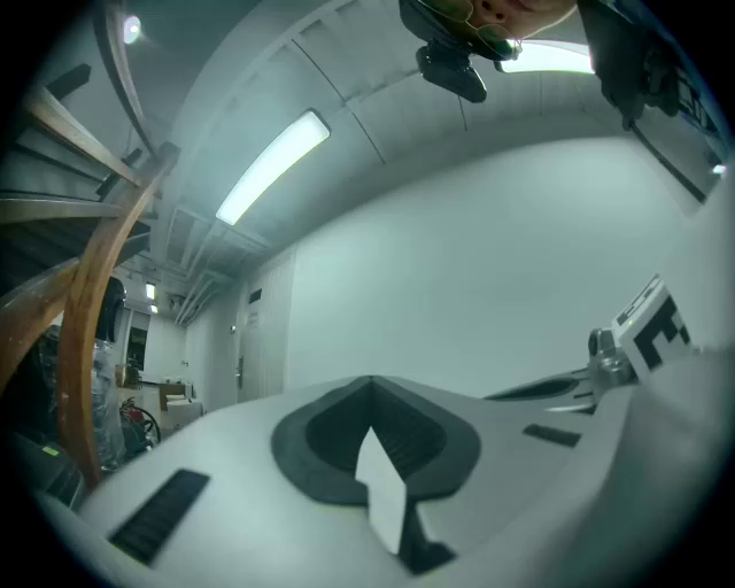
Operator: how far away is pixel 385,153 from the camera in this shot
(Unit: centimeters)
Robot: 96.9 cm.
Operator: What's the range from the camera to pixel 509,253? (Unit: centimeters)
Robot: 52.8 cm.
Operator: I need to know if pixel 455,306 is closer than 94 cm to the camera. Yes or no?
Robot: Yes.
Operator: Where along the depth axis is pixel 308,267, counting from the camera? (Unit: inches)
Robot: 41.5 in.
